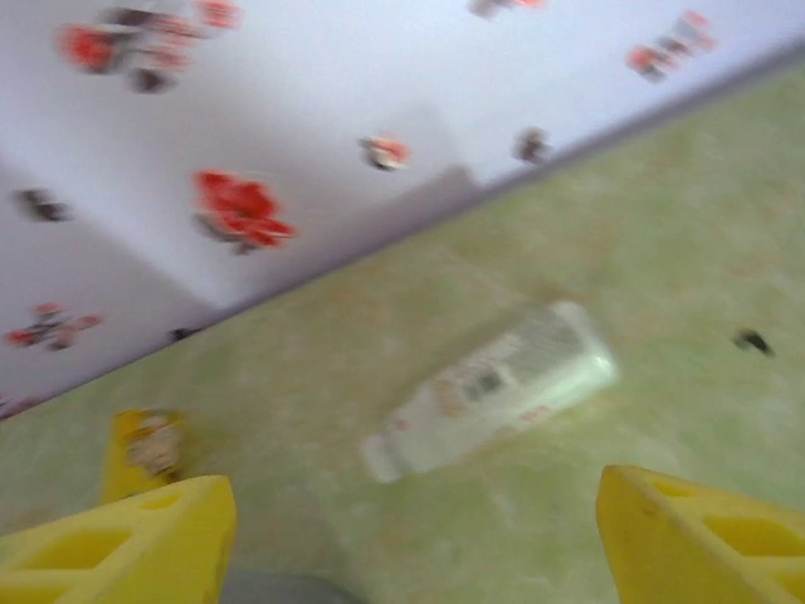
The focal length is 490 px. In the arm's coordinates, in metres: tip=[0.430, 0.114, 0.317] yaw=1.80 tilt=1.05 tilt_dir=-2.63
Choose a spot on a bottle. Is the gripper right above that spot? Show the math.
Bottle: at (544, 365)
Going straight down, the gripper lands at: (611, 568)
Offset right in the image ≈ -0.010 m
Offset up in the image ≈ 0.124 m
Image right, in the arm's axes = (cos(yaw), sin(yaw)) = (cos(1.80), sin(1.80)) = (-0.227, 0.974)
Image up, in the arm's axes = (-sin(yaw), cos(yaw)) = (-0.974, -0.227)
Move = offset right × image right + offset up × image up = -0.010 × (-0.227, 0.974) + 0.124 × (-0.974, -0.227) = (-0.119, -0.038) m
Target = tip + move = (0.430, 0.114) + (-0.119, -0.038) = (0.311, 0.076) m
Distance to move = √((-0.119)² + (-0.038)²) = 0.125 m
Lined up (within 0.02 m)? 0.125 ≥ 0.02, so no
